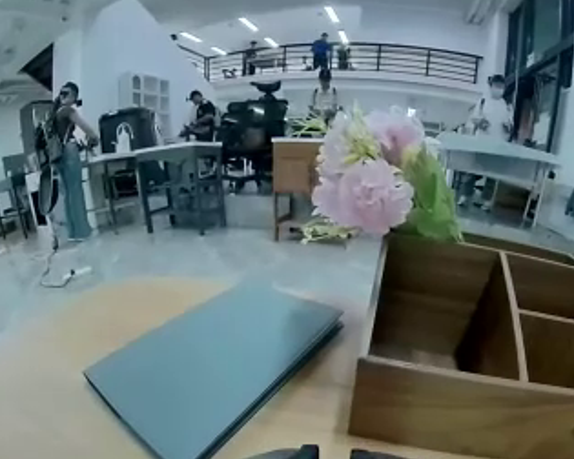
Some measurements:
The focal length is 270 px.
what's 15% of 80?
12

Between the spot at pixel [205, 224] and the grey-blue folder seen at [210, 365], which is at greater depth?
the spot at pixel [205, 224]

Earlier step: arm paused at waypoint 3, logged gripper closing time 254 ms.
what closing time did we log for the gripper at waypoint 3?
The logged gripper closing time was 254 ms.

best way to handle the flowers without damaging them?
Grip gently, avoid crushing the petals

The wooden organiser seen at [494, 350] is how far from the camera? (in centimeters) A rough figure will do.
around 14 cm

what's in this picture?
A blue-grey folder lies on a light wood table beside a wooden compartment box and pink flowers, with people and desks in a large room behind.

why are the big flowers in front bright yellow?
They're not, they're pale pink

